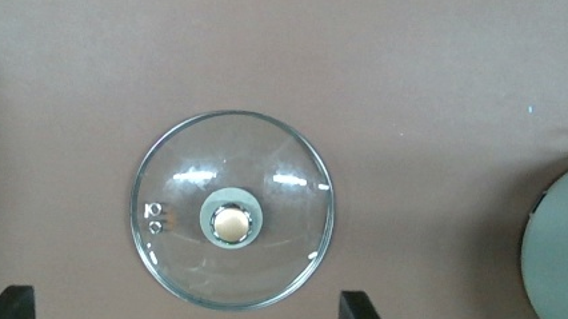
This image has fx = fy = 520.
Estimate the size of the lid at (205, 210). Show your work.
Physical size ~ 24.1 cm
Opposite edges: (131, 210), (334, 210)
Size in pixels = 334 - 131 = 203 px
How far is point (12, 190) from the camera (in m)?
0.616
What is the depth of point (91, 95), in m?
0.610
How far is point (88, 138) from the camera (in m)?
0.612
